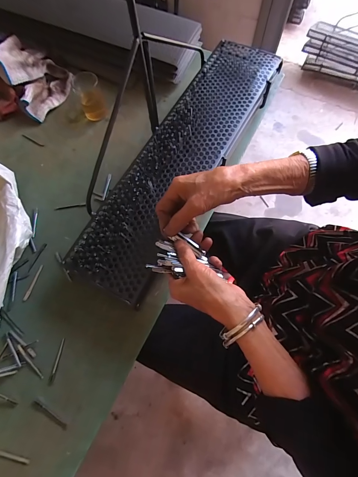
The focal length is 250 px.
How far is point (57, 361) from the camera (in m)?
0.404
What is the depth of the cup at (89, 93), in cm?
57.3
